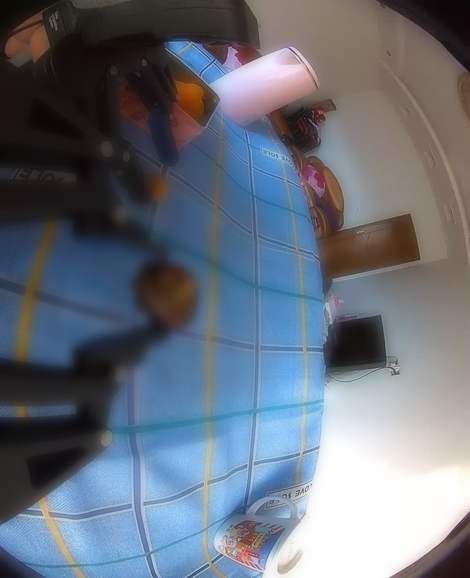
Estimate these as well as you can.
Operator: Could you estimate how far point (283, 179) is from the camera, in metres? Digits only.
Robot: 0.381
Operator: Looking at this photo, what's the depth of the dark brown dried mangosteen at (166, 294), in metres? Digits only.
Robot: 0.115
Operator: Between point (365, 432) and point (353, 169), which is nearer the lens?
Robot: point (365, 432)
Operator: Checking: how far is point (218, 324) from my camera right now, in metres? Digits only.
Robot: 0.221
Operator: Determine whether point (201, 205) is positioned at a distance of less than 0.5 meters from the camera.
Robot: Yes.
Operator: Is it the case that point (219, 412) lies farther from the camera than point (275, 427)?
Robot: No.
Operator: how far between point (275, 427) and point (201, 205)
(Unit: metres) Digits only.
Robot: 0.286
